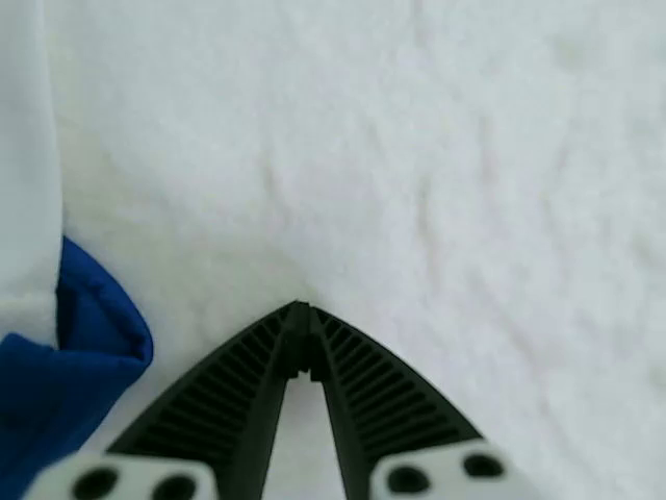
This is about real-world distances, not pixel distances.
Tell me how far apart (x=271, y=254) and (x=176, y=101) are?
0.147 feet

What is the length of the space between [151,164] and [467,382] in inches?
3.94

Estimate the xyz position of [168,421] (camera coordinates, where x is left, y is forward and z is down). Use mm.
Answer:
(30, 87, 31)

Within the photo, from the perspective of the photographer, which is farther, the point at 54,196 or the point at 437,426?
the point at 54,196

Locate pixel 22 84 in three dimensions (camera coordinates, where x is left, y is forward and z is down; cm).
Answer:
(7.2, 10.9, -3.8)

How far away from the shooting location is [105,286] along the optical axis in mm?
118

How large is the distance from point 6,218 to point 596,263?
0.470 feet

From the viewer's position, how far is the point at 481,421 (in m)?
0.13

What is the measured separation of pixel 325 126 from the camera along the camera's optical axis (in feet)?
0.39

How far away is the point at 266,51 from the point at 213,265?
0.181 ft

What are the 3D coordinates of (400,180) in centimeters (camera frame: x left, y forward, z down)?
(-1.7, 11.9, -1.8)

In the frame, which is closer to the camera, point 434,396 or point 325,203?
point 434,396

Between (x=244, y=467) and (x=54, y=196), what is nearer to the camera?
(x=244, y=467)

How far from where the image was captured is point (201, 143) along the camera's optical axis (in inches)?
4.69

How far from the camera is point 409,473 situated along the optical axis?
0.247 feet

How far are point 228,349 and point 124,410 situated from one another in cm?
4.7

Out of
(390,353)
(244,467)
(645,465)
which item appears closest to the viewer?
(244,467)

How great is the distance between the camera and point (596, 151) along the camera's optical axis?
0.12 m

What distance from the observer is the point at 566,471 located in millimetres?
127

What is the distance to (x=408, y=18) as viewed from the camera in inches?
4.48

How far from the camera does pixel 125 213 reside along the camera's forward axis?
0.400 feet

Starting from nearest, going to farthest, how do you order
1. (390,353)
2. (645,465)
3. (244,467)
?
1. (244,467)
2. (390,353)
3. (645,465)

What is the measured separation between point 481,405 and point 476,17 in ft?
0.32
